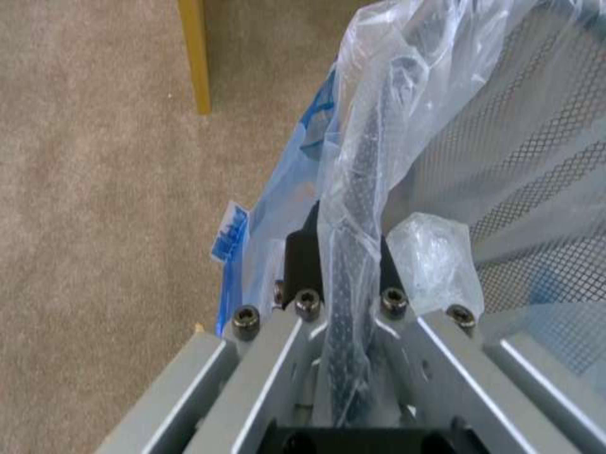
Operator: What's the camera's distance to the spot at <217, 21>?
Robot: 27.1 inches
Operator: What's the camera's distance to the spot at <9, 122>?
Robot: 21.3 inches
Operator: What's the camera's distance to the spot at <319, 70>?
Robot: 26.3 inches
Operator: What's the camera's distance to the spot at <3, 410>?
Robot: 15.5 inches
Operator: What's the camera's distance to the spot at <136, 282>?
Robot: 18.5 inches
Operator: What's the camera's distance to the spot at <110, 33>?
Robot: 25.2 inches
